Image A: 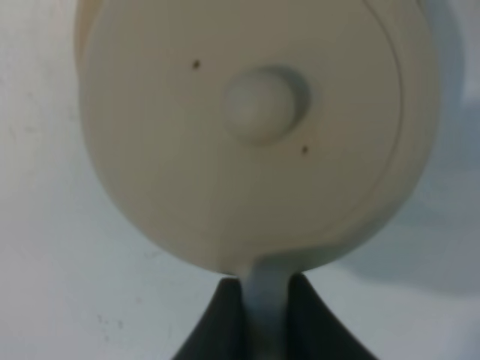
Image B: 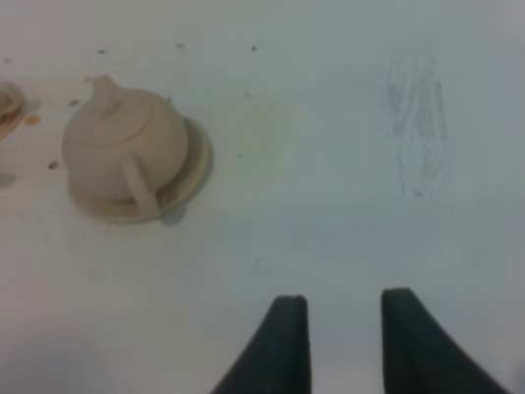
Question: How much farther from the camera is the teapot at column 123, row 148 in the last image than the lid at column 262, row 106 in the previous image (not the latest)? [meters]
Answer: 0.282

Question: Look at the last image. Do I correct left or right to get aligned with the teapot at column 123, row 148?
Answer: left

